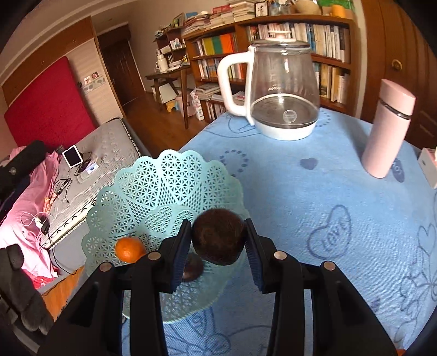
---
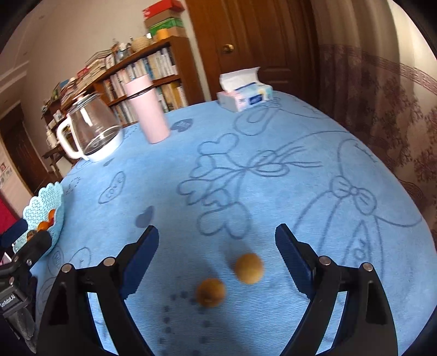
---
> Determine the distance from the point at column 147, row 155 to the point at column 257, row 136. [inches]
9.0
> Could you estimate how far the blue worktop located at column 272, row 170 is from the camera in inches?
8.9
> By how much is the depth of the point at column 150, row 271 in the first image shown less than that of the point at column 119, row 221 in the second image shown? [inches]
6.0
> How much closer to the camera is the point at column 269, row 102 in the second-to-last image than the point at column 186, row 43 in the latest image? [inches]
21.7
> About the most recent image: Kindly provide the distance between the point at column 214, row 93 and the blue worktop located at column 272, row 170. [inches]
42.9
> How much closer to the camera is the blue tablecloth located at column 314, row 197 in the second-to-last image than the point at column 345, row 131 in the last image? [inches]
2.0
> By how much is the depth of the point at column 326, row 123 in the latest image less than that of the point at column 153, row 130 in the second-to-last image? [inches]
76.1
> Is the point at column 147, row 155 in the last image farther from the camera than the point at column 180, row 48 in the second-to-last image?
no
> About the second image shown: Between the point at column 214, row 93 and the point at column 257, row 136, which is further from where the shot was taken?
point at column 214, row 93
